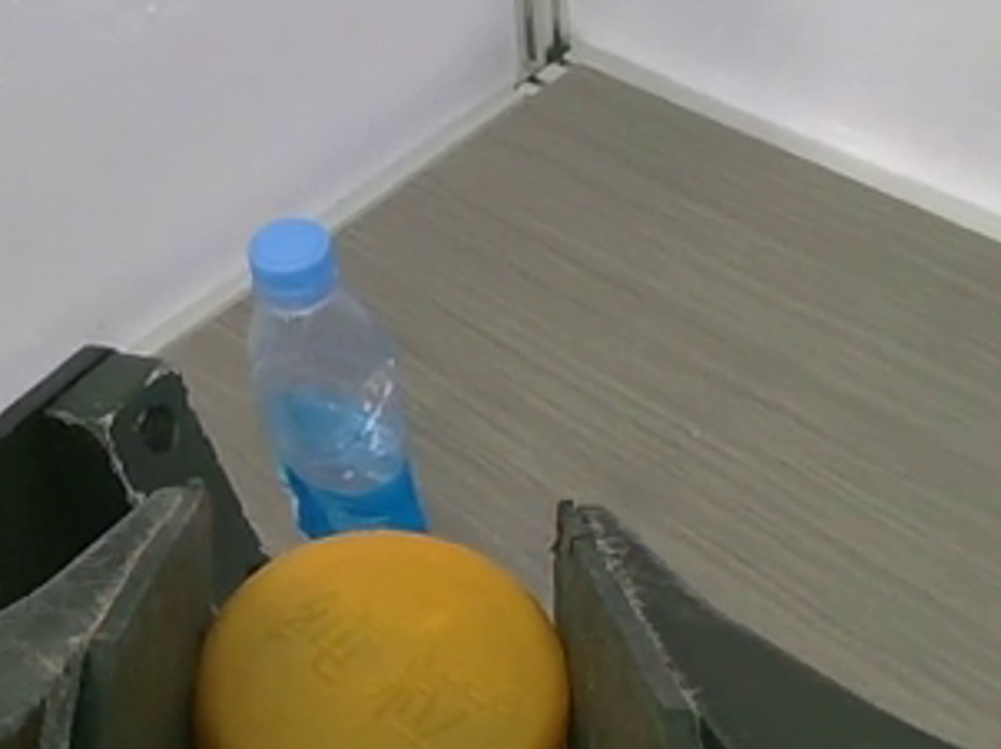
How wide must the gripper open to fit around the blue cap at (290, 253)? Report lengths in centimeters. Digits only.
3.1

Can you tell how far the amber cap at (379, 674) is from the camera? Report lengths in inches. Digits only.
4.9

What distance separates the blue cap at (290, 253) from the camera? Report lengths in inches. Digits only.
19.1

